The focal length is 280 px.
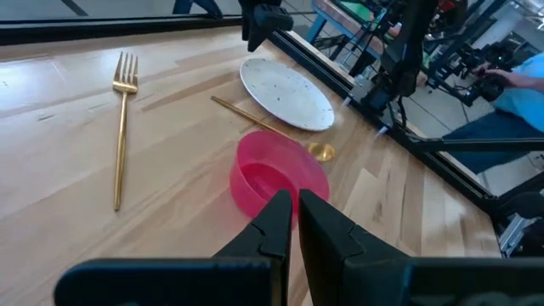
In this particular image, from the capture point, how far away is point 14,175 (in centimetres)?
21.9

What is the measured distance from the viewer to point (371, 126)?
647 mm

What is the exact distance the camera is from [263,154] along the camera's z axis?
36.4cm

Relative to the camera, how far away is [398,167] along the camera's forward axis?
1.879 ft

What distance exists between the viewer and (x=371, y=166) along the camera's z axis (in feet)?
1.699

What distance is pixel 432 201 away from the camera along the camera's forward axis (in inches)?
21.44

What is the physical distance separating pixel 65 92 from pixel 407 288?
1.195 ft

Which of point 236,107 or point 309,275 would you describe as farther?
point 236,107

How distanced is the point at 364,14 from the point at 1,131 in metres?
2.149

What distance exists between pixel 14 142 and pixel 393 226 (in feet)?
1.528

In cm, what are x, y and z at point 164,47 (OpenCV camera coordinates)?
(-17.9, -17.7, 44.6)

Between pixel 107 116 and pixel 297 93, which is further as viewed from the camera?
pixel 297 93

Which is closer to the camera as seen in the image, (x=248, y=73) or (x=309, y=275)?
(x=309, y=275)

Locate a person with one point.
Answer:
(523, 81)

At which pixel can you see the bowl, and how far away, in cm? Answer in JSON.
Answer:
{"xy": [276, 173], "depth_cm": 37.1}

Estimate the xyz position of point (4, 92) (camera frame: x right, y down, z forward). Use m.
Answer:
(-0.258, -0.061, 0.261)

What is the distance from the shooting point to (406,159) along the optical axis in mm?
622

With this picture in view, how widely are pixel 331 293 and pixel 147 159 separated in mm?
269

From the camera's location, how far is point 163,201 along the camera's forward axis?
0.876 feet
